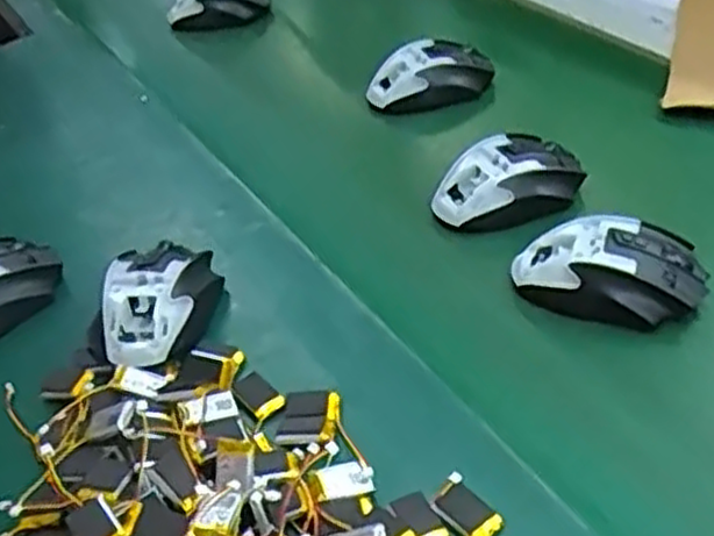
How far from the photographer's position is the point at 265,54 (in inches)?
40.05

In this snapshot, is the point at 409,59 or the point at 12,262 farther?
the point at 409,59

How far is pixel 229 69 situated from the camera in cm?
100.4

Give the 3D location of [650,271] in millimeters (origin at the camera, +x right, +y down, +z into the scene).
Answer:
(183, 2, 529)

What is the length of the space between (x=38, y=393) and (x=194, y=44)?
0.564 meters

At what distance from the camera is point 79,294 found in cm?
59.7

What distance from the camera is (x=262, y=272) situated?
1.959 feet

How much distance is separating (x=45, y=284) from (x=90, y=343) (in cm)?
7.6

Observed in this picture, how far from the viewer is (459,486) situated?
437 millimetres

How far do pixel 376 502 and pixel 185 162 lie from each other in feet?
1.181

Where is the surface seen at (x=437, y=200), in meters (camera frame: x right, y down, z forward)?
(0.061, -0.051, 0.636)

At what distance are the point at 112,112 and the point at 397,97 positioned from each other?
0.301 m

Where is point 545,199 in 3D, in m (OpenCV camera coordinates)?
(0.140, -0.051, 0.631)

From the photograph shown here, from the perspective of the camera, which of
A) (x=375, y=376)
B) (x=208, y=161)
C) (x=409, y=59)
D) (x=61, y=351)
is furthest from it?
(x=409, y=59)

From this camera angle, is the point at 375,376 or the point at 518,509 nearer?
the point at 518,509

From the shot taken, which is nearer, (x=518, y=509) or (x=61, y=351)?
(x=518, y=509)

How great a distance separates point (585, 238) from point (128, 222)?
345 millimetres

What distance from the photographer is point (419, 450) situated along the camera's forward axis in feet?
1.492

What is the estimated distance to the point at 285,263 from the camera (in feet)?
1.939

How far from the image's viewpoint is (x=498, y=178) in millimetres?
620

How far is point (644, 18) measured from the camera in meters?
0.874

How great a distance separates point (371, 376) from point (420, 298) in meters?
0.111

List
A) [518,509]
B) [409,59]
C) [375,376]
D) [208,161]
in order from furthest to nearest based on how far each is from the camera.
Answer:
[409,59]
[208,161]
[375,376]
[518,509]
